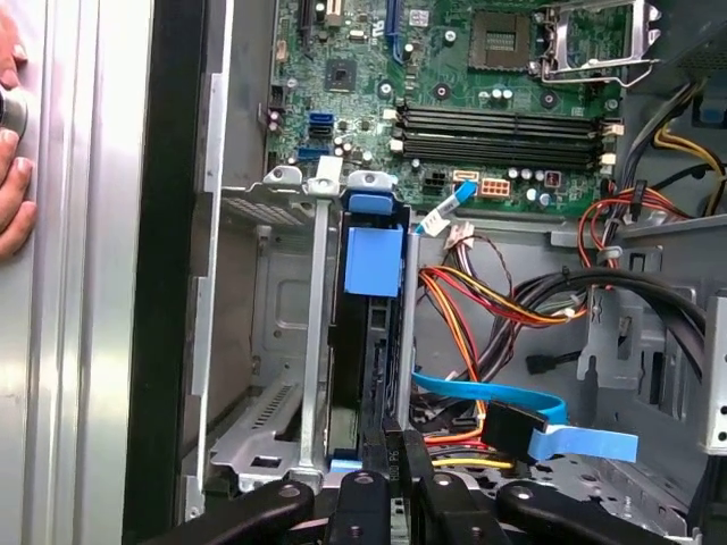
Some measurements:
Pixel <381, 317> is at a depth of 0.183 m.
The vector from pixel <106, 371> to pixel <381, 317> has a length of 0.263 m.
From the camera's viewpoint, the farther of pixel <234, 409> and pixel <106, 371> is pixel <106, 371>.
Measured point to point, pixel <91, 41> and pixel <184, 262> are 0.284 m apart.
